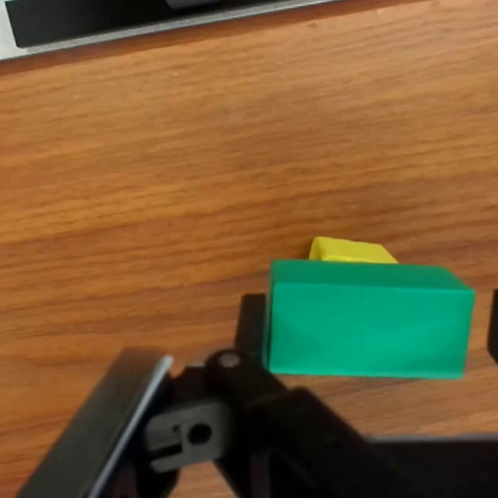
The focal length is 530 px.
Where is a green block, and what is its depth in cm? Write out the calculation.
Position in the image: (368, 327)
Edges: (269, 316), (470, 324)
Size in pixels = √((470 - 269)² + (324 - 316)²) = 201 px
Real size ≈ 5.8 cm
Depth = focal length · real size / size in pixels = 530 · 5.8 / 201 = 15.3 cm
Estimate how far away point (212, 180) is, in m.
0.207
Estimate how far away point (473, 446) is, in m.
0.094
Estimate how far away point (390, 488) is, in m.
0.073
